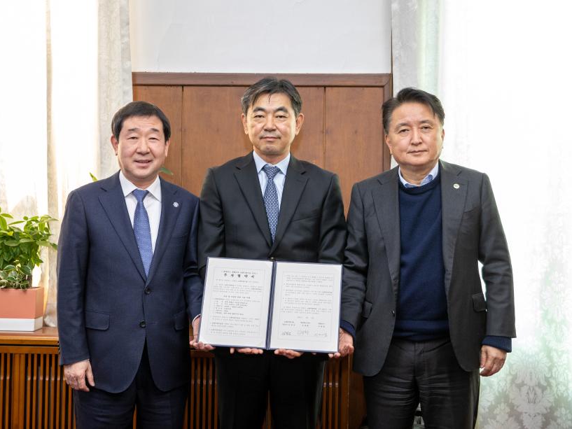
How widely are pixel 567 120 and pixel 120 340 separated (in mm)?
2336

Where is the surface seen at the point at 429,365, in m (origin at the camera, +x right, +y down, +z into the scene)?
(0.49, 0.52, 1.92)

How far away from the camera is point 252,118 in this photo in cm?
214

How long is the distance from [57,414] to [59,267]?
3.86 ft

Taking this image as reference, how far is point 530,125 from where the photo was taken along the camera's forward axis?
2835mm

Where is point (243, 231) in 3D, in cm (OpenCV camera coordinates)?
(-16, 6, 205)

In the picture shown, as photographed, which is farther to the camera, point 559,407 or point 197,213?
point 559,407

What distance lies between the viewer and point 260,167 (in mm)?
2157

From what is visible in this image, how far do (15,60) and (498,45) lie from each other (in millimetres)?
2639

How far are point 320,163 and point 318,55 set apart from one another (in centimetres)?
62

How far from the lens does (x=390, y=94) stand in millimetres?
3177

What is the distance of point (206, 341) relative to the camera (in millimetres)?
1904

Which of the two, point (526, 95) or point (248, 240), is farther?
point (526, 95)

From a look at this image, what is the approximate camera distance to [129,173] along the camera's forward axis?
2029mm

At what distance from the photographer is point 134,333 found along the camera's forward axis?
1.92 m

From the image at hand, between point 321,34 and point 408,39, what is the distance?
0.50 m

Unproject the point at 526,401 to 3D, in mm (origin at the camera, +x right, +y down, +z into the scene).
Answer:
(1186, 923, 2760)

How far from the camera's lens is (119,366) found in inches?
74.5

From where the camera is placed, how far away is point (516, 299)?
2816 millimetres

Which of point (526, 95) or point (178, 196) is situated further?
point (526, 95)

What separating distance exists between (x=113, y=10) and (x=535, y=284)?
271 cm
